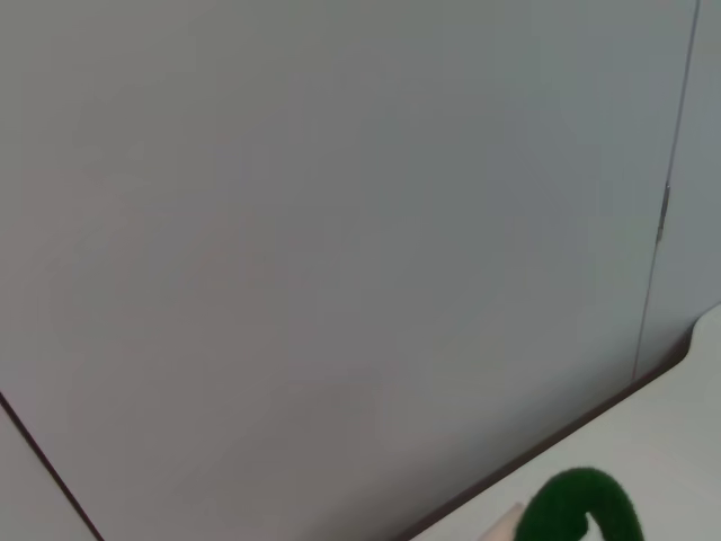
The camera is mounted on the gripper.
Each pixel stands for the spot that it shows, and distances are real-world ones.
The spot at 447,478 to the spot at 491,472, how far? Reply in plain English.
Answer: My estimate is 0.046 metres.
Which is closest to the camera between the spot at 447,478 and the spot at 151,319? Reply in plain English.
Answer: Should be the spot at 151,319.
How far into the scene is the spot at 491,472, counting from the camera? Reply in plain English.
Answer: Looks like 0.521 metres.
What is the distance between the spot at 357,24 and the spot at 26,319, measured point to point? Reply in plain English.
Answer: The distance is about 0.177 metres.
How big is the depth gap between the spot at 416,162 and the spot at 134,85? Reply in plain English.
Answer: About 0.085 metres further away.
